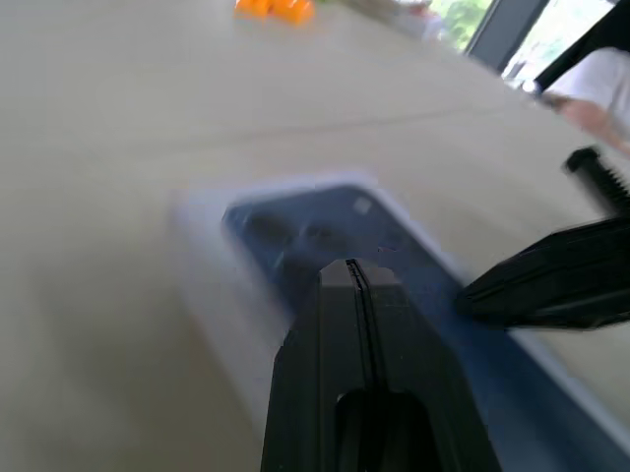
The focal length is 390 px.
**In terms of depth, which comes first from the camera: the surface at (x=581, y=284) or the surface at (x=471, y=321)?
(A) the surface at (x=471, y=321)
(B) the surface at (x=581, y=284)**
B

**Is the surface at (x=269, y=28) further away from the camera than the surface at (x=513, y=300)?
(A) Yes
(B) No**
A

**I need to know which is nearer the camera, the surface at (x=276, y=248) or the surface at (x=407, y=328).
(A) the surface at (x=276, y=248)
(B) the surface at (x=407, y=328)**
B

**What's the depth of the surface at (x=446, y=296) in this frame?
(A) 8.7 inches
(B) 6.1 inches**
B

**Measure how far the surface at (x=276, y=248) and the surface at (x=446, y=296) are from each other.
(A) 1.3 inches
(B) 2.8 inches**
B

